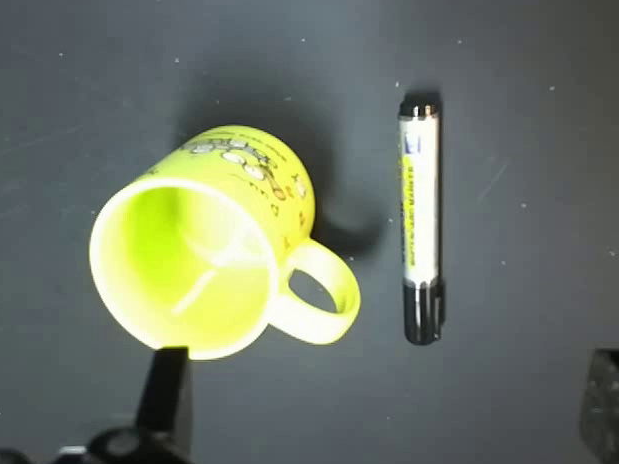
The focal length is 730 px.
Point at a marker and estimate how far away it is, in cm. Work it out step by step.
Pixel: (423, 199)
Opposite edges: (420, 89), (422, 345)
Span in the image = √((422 - 420)² + (345 - 89)²) = 256 px
Actual span ≈ 13.5 cm
Depth = focal length × actual span / span in the image = 730 × 13.5 / 256 = 38.5 cm
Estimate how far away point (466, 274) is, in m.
0.386
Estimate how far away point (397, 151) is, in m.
0.366
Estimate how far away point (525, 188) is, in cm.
35.9
